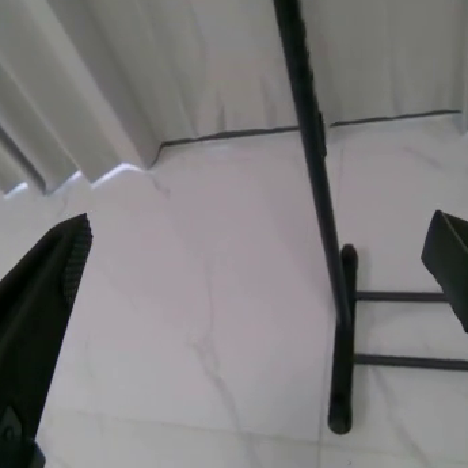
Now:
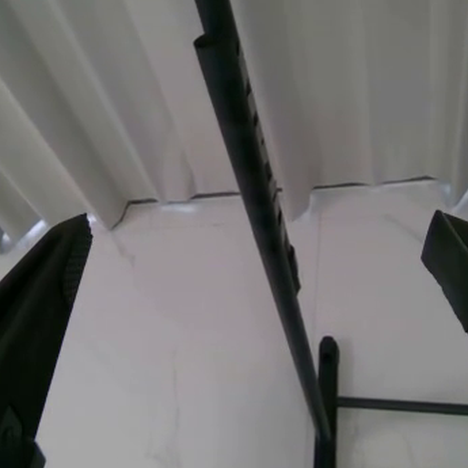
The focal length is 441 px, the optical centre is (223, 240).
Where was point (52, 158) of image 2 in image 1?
[96, 97]
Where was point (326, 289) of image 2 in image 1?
[347, 209]
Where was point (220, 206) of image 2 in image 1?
[250, 144]
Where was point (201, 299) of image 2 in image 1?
[232, 221]
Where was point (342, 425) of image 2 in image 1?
[360, 314]
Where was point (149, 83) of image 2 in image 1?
[186, 25]
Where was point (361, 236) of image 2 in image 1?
[380, 164]
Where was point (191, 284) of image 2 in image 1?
[223, 209]
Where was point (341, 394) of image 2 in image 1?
[359, 289]
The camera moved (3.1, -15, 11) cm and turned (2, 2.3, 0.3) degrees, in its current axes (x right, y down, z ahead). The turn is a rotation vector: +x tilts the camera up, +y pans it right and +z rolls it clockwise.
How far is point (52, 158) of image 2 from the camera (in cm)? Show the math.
Match in image 1: (96, 97)
Lens distortion: small
Corrected for the turn = (96, 97) rotated by (-2, -2.3, -0.3) degrees = (77, 113)
Parallax in y = 113 - 158 = -45 px
Pixels from centre = 113 - 240 = -127 px
Depth = (focal length · move down - pixels from centre · move ahead) / parallax = (441 · (-15) - (-127) · 11) / (-45) = (-6615 - (-1397)) / (-45) = -5218 / (-45) = 116.0 cm
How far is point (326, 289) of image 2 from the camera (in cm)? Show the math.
Match in image 1: (347, 209)
Lens distortion: small
Corrected for the turn = (347, 209) rotated by (-2, -2.3, -0.3) degrees = (328, 224)
Parallax in y = 224 - 289 = -65 px
Pixels from centre = 224 - 240 = -16 px
Depth = (focal length · move down - pixels from centre · move ahead) / parallax = (441 · (-15) - (-16) · 11) / (-65) = (-6615 - (-176)) / (-65) = -6439 / (-65) = 99.1 cm
